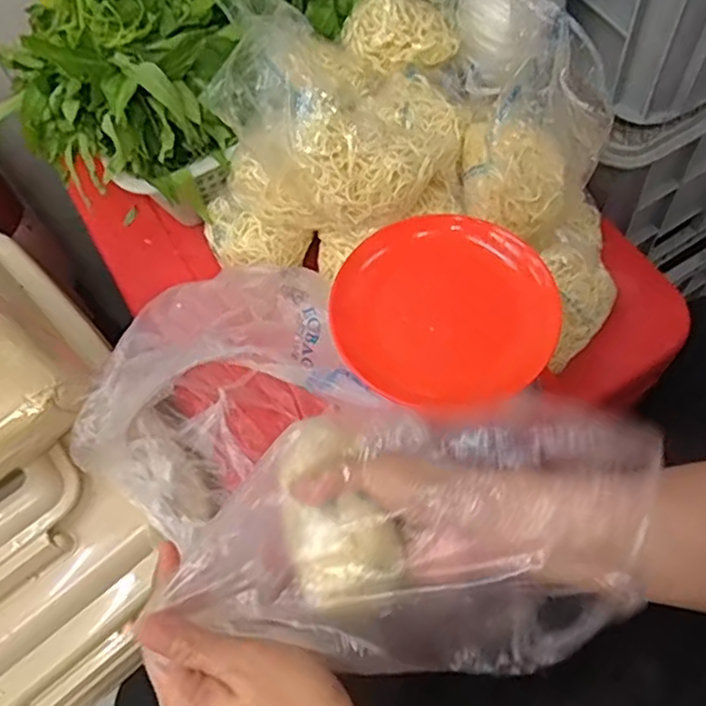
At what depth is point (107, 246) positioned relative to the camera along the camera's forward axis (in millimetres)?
750

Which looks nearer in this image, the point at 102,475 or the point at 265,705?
the point at 265,705

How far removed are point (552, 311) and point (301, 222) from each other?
10.67 inches

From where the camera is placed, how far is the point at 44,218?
92.3 centimetres

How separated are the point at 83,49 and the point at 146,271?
8.70 inches

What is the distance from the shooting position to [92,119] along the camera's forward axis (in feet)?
2.005

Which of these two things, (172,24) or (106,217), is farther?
(106,217)

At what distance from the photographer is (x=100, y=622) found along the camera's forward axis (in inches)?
22.01

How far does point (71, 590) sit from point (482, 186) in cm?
47.7

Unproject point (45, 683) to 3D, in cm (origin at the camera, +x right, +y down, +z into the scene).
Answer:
(-23.9, 25.9, 54.4)

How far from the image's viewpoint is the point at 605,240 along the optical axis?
2.139 ft

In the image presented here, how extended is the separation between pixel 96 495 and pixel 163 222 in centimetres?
31.8

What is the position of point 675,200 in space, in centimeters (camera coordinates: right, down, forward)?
(43.2, -20.4, 83.3)

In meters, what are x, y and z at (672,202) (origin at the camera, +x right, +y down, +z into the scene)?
(0.419, -0.198, 0.818)

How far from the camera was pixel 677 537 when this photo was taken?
373 mm

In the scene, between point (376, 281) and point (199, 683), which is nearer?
point (199, 683)

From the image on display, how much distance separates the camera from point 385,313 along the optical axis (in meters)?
0.451

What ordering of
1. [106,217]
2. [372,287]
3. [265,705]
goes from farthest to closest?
[106,217]
[372,287]
[265,705]

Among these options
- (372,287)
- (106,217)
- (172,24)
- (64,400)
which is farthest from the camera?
(106,217)

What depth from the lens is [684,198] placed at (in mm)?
837

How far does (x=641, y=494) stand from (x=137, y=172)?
19.82 inches

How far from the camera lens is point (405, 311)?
45.3 cm

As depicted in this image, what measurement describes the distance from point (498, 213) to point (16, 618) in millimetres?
511
